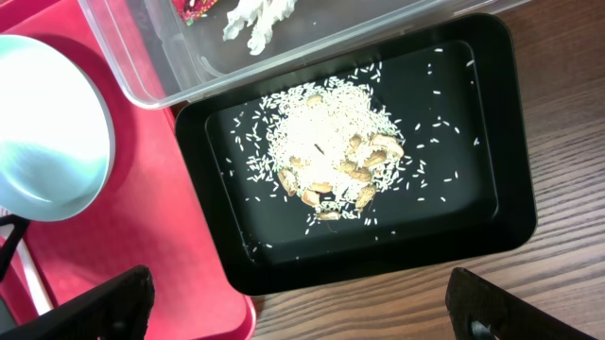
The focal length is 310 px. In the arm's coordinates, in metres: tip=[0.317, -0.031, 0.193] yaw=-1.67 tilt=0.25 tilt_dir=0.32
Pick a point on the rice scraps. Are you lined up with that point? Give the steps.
Rice scraps: at (321, 152)
Going straight down, the gripper lands at: (322, 165)
Gap right in the picture ≈ -0.001 m
Gap up in the picture ≈ 0.012 m
Picture right, in the arm's axes = (cos(yaw), sin(yaw)) = (cos(-1.67), sin(-1.67)) = (-0.099, -0.995)
Picture up, in the arm's axes = (-sin(yaw), cos(yaw)) = (0.995, -0.099)
Move = gap right * picture right + gap up * picture up = -0.001 * (-0.099, -0.995) + 0.012 * (0.995, -0.099) = (0.012, 0.000) m
Target = tip + move = (0.317, -0.031) + (0.012, 0.000) = (0.329, -0.031) m
Distance to move = sqrt(0.012^2 + 0.000^2) = 0.012 m
Lined up (within 0.02 m)? 0.012 < 0.02, so yes
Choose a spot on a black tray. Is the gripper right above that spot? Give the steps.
Black tray: at (510, 142)
Going straight down, the gripper lands at: (322, 165)
Gap right in the picture ≈ 0.150 m
Gap up in the picture ≈ 0.027 m
Picture right, in the arm's axes = (cos(yaw), sin(yaw)) = (cos(-1.67), sin(-1.67)) = (-0.099, -0.995)
Picture up, in the arm's axes = (-sin(yaw), cos(yaw)) = (0.995, -0.099)
Move = gap right * picture right + gap up * picture up = 0.150 * (-0.099, -0.995) + 0.027 * (0.995, -0.099) = (0.012, -0.152) m
Target = tip + move = (0.317, -0.031) + (0.012, -0.152) = (0.329, -0.183) m
Distance to move = sqrt(0.012^2 + (-0.152)^2) = 0.152 m
Lined up (within 0.02 m)? 0.152 >= 0.02, so no
